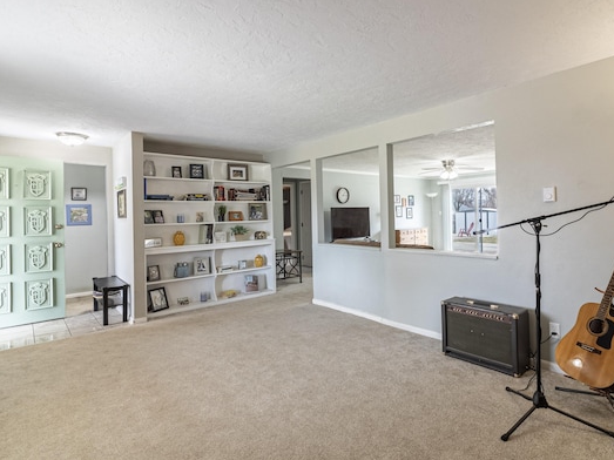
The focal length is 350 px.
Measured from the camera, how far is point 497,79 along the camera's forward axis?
266cm

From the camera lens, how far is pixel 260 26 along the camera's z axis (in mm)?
1952

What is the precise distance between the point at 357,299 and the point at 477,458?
269 cm

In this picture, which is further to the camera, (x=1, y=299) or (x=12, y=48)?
(x=1, y=299)

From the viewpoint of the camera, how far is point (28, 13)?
185 centimetres

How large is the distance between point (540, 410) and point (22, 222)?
5669 mm

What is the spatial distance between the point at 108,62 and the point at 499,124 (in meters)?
3.04

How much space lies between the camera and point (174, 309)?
4856 mm

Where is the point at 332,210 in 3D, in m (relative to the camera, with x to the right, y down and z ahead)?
(0.56, -0.41, 7.23)

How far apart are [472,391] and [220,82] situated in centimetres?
298

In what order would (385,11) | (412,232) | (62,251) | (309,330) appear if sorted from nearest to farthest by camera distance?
(385,11) < (309,330) < (62,251) < (412,232)

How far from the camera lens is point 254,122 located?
3.96 meters

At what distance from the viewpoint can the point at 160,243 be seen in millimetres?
4885

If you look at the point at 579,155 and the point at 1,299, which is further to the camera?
the point at 1,299

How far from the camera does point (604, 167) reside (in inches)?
92.1

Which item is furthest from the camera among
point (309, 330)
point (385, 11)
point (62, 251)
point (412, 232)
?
point (412, 232)

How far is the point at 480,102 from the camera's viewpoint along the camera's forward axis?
2999 millimetres

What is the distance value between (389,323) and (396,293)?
37 centimetres

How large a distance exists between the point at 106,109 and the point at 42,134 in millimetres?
1641

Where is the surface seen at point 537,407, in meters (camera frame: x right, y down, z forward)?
(1.45, 1.11, 2.10)

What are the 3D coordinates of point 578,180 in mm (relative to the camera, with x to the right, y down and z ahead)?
(2020, -371, 2457)

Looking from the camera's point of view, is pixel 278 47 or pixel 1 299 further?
pixel 1 299

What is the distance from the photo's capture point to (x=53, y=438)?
2.11m
